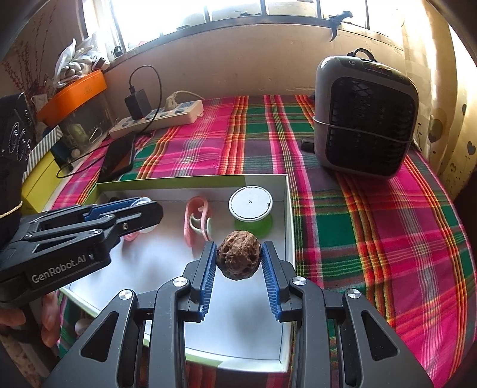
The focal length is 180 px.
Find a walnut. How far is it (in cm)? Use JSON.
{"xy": [239, 252], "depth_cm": 10.4}
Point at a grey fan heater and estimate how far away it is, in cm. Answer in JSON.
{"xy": [366, 104], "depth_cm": 11.9}
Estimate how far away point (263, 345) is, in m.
0.10
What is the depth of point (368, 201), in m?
0.16
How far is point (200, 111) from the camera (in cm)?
36.3
